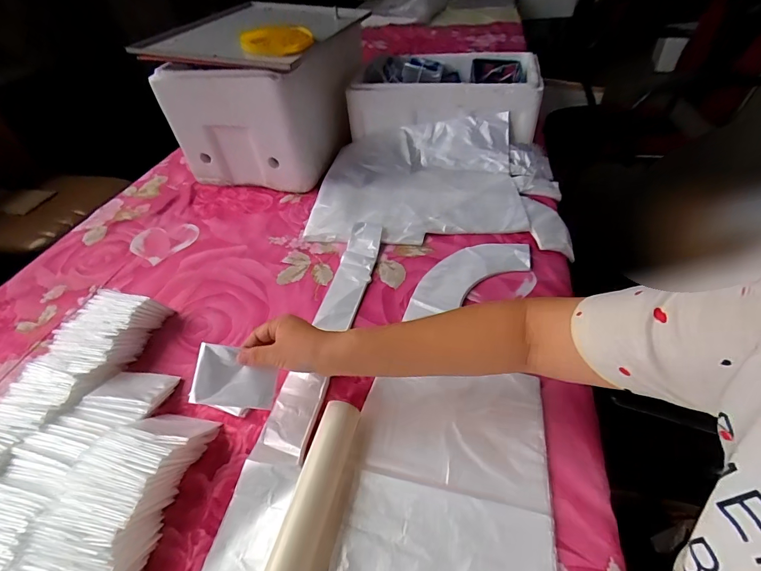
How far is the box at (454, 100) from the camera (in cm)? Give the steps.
Edges: (346, 96), (542, 96)
Real size ≈ 45.9 cm
Size in the image = 542 − 346 = 196 px
Focal length ≈ 380 px
Depth = focal length × real size / size in the image = 380 × 45.9 / 196 = 89.0 cm
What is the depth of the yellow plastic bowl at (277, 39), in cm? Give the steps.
Edges: (239, 41), (314, 41)
Real size ≈ 13.9 cm
Size in the image = 314 − 239 = 75 px
Depth = focal length × real size / size in the image = 380 × 13.9 / 75 = 70.4 cm
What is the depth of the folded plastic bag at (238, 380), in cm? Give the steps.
Edges: (194, 372), (276, 386)
Real size ≈ 9.0 cm
Size in the image = √((276 − 194)² + (386 − 372)²) = 83 px
Depth = focal length × real size / size in the image = 380 × 9.0 / 83 = 41.2 cm
